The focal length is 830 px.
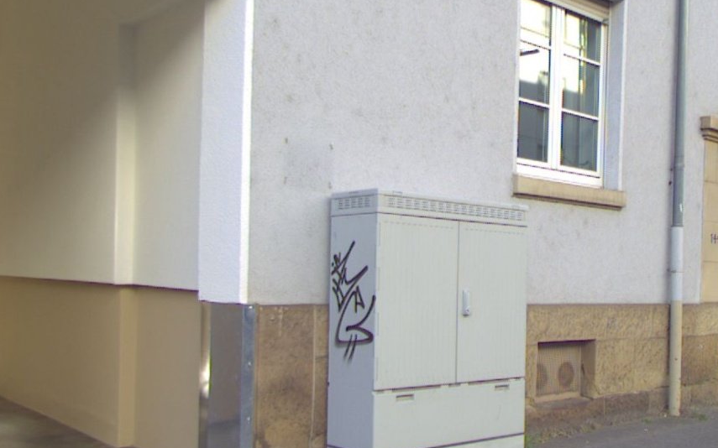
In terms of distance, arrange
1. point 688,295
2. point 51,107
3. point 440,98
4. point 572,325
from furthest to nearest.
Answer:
point 688,295, point 51,107, point 572,325, point 440,98

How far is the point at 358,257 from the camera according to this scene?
209 inches

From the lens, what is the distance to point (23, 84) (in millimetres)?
8273

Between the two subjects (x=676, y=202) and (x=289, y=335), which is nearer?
(x=289, y=335)

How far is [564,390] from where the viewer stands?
23.6 ft

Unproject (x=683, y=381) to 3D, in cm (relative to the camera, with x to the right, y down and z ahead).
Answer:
(326, 151, 797)

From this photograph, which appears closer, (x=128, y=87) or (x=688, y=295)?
(x=128, y=87)

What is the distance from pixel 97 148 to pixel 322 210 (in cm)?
218

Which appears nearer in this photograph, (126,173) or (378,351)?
(378,351)

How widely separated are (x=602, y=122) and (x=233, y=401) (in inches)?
174

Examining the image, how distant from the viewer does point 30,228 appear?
801 cm

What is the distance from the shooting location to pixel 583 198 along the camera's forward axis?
23.6 feet

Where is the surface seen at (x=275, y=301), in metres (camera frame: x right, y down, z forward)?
(-0.51, 0.47, 5.30)

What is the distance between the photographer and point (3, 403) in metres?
8.23

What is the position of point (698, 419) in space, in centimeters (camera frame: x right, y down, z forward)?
(318, 177, 744)

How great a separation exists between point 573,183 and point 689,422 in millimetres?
2450

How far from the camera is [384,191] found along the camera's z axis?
5161 millimetres

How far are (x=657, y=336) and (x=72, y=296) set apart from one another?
5.33 metres

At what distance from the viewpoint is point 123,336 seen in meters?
6.51

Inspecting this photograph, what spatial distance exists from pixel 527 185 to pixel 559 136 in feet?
5.28

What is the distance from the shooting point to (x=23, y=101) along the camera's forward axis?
27.0ft

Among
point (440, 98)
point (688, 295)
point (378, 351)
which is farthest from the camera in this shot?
point (688, 295)

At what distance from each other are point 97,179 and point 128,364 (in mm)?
1403
